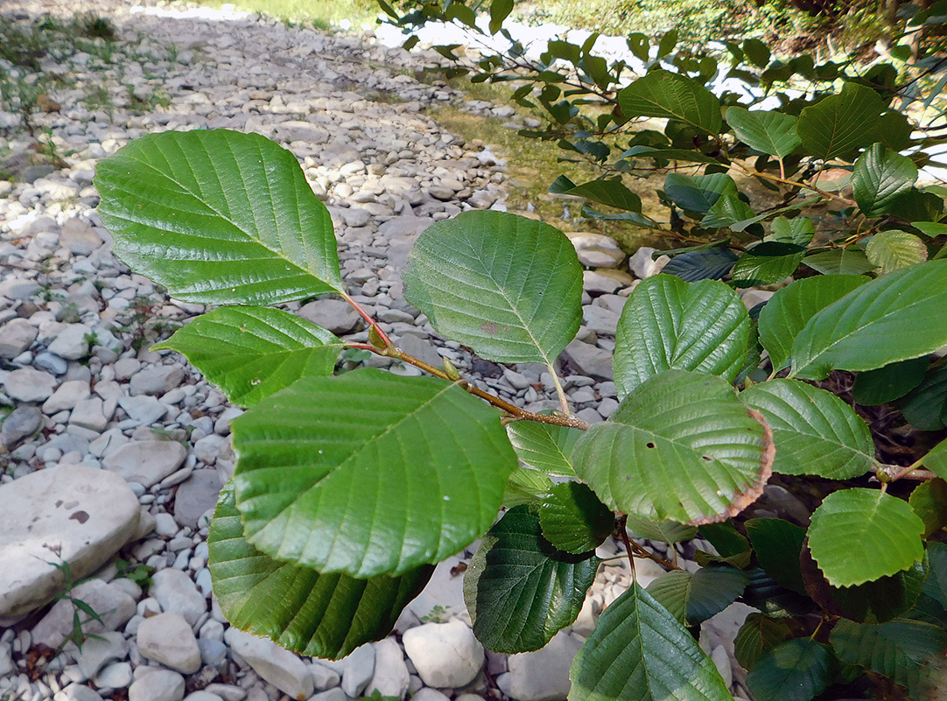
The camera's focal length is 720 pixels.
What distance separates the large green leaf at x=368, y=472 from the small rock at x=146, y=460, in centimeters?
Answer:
78.6 centimeters
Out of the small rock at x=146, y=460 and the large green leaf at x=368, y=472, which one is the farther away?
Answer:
the small rock
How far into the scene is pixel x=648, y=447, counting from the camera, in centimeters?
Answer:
24.8 centimeters
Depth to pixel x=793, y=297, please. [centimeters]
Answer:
32.0 centimeters
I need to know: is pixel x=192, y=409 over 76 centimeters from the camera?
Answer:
yep
